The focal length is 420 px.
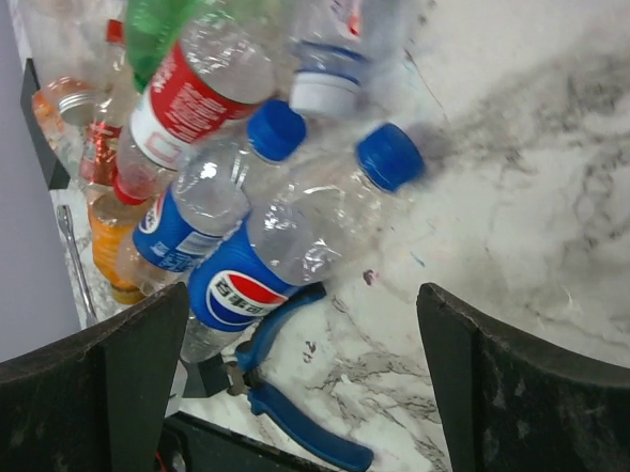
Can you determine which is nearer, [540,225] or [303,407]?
[540,225]

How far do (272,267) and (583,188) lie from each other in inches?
5.87

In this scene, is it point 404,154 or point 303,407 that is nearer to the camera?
point 404,154

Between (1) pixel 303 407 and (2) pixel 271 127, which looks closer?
(2) pixel 271 127

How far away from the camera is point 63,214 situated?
2.172 feet

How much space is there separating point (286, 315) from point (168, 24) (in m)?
0.203

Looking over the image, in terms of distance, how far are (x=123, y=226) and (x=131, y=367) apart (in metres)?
0.308

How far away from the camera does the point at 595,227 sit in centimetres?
16.2

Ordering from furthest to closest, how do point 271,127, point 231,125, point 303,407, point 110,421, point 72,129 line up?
1. point 72,129
2. point 303,407
3. point 231,125
4. point 271,127
5. point 110,421

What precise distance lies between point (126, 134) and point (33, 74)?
0.414m

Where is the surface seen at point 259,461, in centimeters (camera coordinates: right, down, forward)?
(-5.0, 20.3, 37.2)

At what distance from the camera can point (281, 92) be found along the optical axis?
254 millimetres

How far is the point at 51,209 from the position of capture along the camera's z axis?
74.5 centimetres

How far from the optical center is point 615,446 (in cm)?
5.4

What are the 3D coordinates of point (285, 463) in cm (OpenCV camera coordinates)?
(-2.5, 19.0, 34.6)

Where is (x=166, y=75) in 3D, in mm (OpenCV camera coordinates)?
(-88, -96, 249)

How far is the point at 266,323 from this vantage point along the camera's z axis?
0.965 ft

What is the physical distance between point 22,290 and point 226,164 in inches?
25.50

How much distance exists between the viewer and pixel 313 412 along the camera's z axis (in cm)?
30.5

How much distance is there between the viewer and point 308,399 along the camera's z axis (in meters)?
0.306

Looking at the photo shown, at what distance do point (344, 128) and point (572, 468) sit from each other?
205 mm

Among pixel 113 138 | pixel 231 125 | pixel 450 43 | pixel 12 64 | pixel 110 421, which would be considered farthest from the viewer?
pixel 12 64

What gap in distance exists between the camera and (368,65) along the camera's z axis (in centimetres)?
20.7
